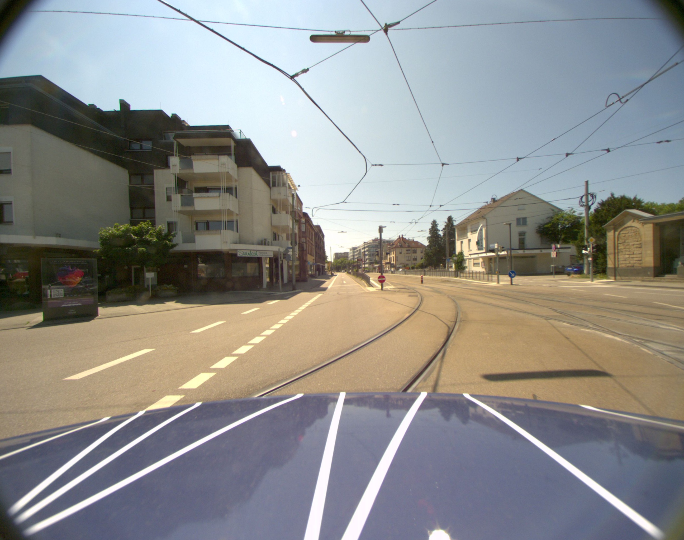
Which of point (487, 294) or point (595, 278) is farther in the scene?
point (595, 278)

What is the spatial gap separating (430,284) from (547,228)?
96.9ft

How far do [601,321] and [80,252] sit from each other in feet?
84.9

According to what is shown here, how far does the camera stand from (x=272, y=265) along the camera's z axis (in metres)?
24.6

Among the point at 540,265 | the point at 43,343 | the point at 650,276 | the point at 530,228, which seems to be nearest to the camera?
the point at 43,343

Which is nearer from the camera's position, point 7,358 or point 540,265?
point 7,358

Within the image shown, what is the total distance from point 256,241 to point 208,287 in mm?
5362

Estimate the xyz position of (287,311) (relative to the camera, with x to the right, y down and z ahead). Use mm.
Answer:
(-2471, 1695, 10628)

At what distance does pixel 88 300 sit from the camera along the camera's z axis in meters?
9.64

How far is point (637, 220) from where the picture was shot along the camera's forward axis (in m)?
17.7

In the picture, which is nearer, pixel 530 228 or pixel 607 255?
pixel 607 255

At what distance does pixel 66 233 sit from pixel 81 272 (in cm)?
905

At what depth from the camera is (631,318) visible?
6515 mm

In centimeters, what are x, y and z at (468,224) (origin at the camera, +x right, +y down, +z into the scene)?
(2432, -939, 4665)

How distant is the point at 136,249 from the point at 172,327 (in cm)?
923

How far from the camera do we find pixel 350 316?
8.21 meters

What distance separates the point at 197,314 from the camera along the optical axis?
1043cm

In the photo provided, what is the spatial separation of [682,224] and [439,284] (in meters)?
15.1

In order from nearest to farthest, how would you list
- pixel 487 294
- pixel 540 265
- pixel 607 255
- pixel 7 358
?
pixel 7 358, pixel 487 294, pixel 607 255, pixel 540 265

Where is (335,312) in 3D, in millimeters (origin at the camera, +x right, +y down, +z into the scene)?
(-346, 1619, 9906)

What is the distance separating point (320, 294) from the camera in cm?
1779

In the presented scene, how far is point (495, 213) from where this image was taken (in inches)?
1594

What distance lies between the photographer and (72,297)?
30.6ft
